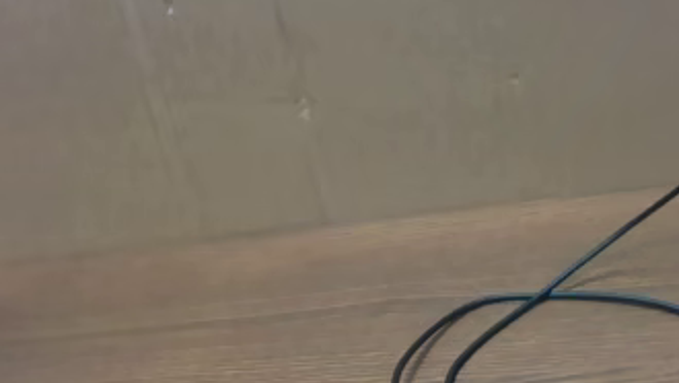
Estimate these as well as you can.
What is the distance between the camera and pixel 25,68?
A. 17 centimetres
B. 34 centimetres
C. 8 centimetres
D. 67 centimetres

D

What is the distance between the camera and pixel 169,151?
A. 67 centimetres
B. 32 centimetres
C. 143 centimetres
D. 304 centimetres

A

What is the distance between the camera and pixel 336,311?
A. 50 centimetres
B. 30 centimetres

A

